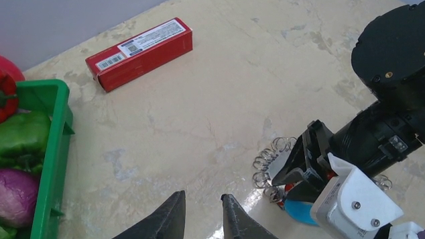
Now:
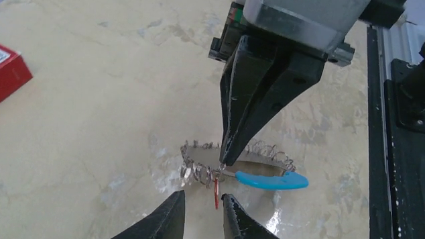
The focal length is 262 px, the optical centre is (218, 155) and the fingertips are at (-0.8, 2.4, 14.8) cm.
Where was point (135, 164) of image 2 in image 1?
[247, 138]
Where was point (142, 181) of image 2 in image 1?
[249, 153]
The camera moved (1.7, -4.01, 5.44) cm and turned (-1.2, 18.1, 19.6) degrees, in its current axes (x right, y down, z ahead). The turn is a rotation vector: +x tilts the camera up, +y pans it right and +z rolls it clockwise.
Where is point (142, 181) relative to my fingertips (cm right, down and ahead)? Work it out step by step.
In image 1: (249, 153)
Lens distortion: small
Without the rotation = (249, 153) rotated by (1.2, -18.1, -19.6) degrees = (164, 151)
Disparity in y = 151 - 181 = -30 px
Pixels from centre = 151 - 155 = -4 px
Depth = (focal length * move down - pixels from centre * move ahead) / disparity = (262 * (-4.01) - (-4) * 5.44) / (-30) = (-1050.62 - (-21.76)) / (-30) = -1028.86 / (-30) = 34.3 cm
Right of the camera = (x - centre x) * depth / focal length = (142 - 218) * 34.3 / 262 = -9.9 cm
Down from the camera = (y - centre y) * depth / focal length = (181 - 155) * 34.3 / 262 = 3.4 cm
Offset = (right, down, depth) - fingertips = (-9.9, 3.4, 34.3) - (-0.8, 2.4, 14.8) = (-9.1, 1.0, 19.5) cm
If I closed now, would that point be between the fingertips? no
